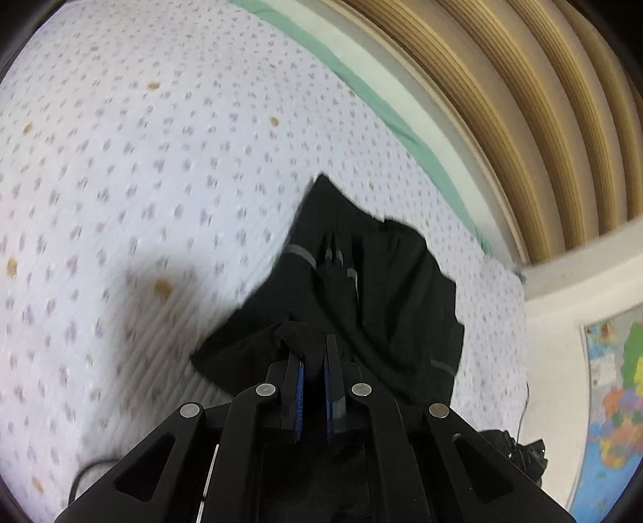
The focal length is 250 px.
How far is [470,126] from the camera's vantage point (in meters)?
0.53

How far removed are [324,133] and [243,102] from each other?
18.9 centimetres

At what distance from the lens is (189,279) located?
0.924 ft

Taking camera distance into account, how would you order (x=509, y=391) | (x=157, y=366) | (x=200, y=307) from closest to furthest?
(x=157, y=366)
(x=200, y=307)
(x=509, y=391)

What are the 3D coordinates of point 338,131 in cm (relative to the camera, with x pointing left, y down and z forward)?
(-5.0, -33.8, 52.1)

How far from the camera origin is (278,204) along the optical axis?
38.5cm

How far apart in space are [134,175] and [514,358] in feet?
3.58

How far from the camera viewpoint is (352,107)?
0.54m

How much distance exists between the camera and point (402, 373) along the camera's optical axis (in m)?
0.34

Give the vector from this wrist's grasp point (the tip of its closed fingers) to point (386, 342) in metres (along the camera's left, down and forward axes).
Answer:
(-0.097, 0.062, 0.202)

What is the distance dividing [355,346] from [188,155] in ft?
1.18

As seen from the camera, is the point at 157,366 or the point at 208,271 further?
the point at 208,271

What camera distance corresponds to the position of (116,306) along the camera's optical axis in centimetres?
21.5

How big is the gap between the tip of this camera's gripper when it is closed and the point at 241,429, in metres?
0.08

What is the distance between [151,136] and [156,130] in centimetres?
1.3

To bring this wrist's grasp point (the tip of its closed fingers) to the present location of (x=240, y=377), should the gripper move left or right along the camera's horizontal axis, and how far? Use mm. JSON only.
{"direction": "left", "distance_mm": 66}

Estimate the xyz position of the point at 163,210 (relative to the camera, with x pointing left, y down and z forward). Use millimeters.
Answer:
(199, -83, 272)

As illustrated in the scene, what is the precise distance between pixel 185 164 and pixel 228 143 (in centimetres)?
8.5

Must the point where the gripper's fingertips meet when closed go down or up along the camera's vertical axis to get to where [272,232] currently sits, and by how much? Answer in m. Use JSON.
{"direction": "up", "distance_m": 0.097}

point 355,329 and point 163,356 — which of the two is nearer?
point 163,356

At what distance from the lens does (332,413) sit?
0.07m

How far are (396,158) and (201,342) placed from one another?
0.64m

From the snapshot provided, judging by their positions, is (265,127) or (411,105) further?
(411,105)

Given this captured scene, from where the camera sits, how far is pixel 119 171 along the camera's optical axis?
9.13 inches

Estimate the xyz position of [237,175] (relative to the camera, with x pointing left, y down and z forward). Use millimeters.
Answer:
(122, -150, 346)

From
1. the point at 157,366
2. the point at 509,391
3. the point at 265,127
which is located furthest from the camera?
the point at 509,391

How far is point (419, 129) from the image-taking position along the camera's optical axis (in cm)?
65.3
